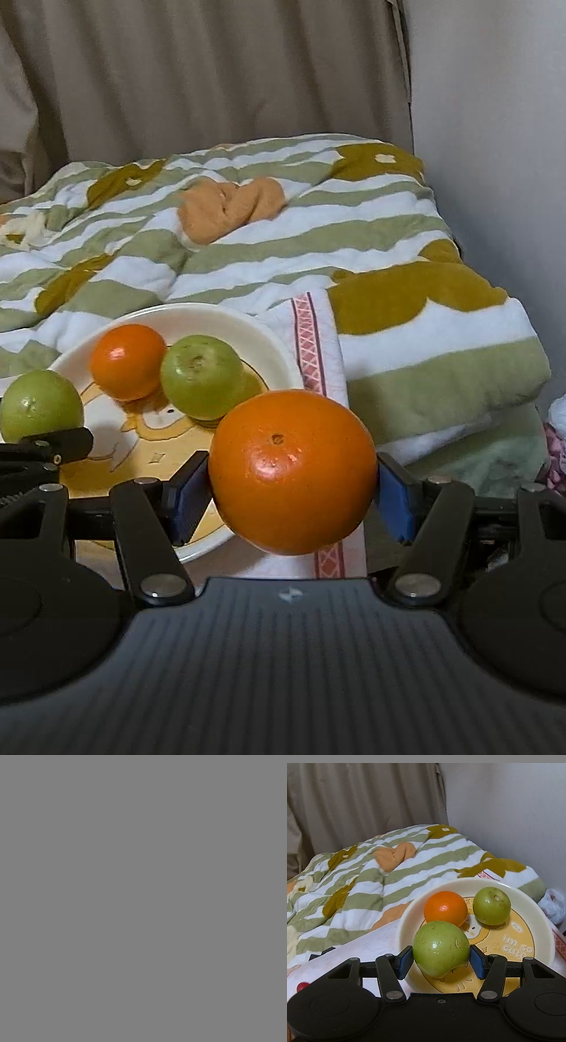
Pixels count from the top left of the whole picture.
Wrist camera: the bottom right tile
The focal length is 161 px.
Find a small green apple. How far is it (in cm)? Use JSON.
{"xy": [491, 905], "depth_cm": 19.0}
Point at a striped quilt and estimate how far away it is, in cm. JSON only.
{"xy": [360, 883], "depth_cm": 55.7}
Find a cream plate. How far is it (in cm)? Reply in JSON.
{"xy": [533, 920], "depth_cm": 20.2}
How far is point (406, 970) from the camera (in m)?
0.11
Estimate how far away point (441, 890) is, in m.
0.24
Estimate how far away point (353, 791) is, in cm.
74.8
